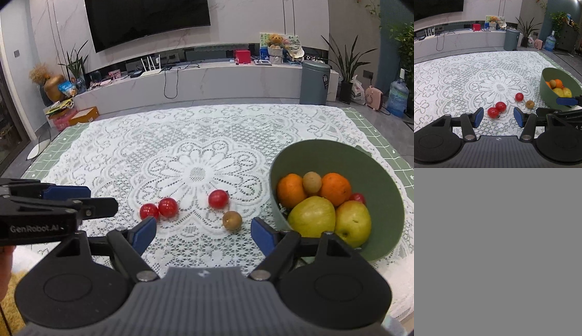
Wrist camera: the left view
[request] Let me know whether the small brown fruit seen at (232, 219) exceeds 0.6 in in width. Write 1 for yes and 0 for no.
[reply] 1
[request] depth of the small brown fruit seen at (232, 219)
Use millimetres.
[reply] Approximately 246 mm.
